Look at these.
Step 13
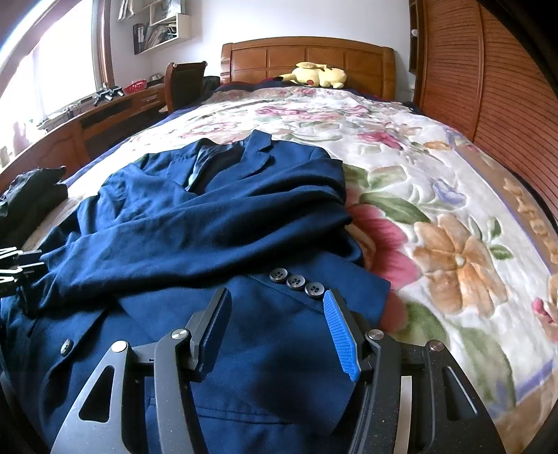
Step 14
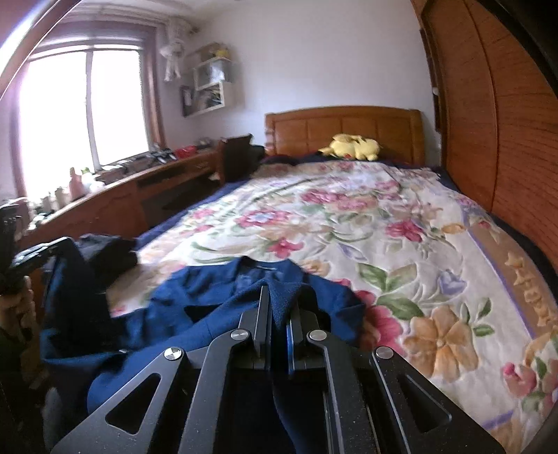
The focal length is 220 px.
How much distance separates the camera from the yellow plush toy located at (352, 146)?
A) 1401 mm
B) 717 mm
A) 1401 mm
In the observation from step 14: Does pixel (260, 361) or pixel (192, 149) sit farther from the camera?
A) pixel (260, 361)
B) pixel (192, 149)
B) pixel (192, 149)
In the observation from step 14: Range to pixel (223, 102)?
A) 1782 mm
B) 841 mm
A) 1782 mm
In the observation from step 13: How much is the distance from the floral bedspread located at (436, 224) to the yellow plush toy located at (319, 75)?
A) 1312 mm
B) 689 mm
A) 1312 mm
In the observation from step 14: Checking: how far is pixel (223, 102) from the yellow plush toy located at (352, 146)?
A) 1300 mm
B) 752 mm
A) 1300 mm
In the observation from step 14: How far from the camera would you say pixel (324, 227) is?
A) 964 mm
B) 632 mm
B) 632 mm
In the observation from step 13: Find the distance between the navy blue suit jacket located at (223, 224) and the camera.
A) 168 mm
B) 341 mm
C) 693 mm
A) 168 mm
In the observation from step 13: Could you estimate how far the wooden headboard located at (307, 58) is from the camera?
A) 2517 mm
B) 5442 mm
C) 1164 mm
C) 1164 mm
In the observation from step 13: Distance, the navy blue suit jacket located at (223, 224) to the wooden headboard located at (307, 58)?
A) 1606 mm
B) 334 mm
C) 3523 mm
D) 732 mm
A) 1606 mm
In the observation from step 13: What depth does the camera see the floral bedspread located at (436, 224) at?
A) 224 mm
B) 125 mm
A) 224 mm
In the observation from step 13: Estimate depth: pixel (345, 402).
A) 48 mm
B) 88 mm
B) 88 mm
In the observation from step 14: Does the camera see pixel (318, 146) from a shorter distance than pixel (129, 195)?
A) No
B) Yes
A) No
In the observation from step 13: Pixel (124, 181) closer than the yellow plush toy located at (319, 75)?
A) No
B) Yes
B) Yes
